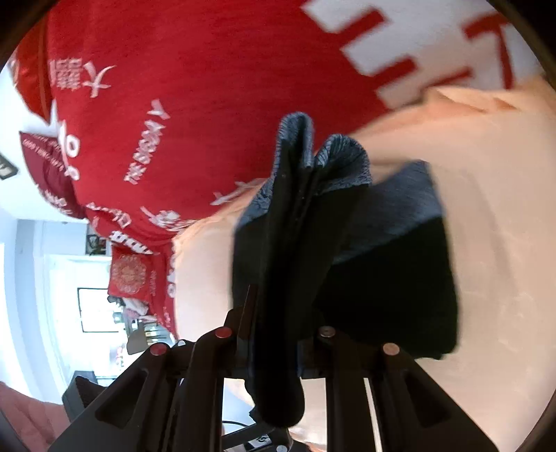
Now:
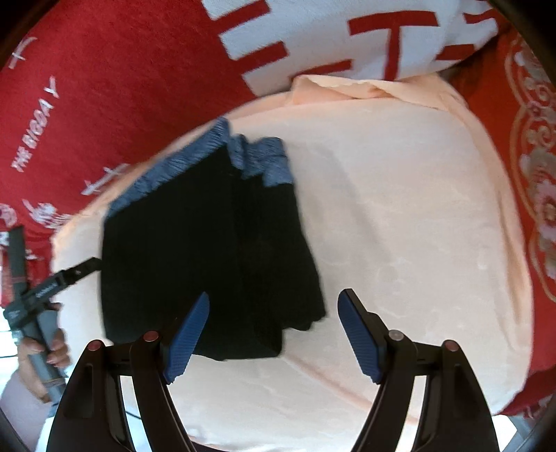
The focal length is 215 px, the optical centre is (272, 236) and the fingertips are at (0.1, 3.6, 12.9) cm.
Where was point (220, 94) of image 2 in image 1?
[354, 109]
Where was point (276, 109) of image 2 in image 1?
[414, 125]
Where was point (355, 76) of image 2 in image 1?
[477, 86]
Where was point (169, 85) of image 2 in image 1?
[301, 104]
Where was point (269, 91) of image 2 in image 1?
[401, 104]
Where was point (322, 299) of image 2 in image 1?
[456, 329]
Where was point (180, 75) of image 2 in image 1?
[312, 94]
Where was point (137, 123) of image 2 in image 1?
[271, 140]
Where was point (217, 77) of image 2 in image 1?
[350, 94]
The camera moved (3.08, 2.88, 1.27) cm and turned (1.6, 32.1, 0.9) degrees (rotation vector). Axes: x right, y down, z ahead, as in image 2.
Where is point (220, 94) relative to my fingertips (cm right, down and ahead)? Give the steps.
Match in image 1: (354, 109)
Lens distortion: too large to triangulate
Depth ≈ 19.2 cm
Right of the camera ≈ -5.6 cm
Down from the camera ≈ -15.5 cm
From the fingertips = (right, down, depth) - fingertips = (-5.6, -15.5, 19.2) - (0.1, 3.6, 12.9) = (-5.7, -19.1, 6.3) cm
Would closing now pinch that exact spot? no
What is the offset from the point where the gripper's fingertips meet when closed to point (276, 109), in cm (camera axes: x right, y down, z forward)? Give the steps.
Match in image 1: (414, 125)
Lens distortion: too large to triangulate
Depth ≈ 21.3 cm
Right of the camera ≈ 0.4 cm
Down from the camera ≈ -14.3 cm
From the fingertips = (right, down, depth) - fingertips = (0.4, -14.3, 21.3) - (0.1, 3.6, 12.9) = (0.3, -17.9, 8.4) cm
Would closing now pinch that exact spot? no
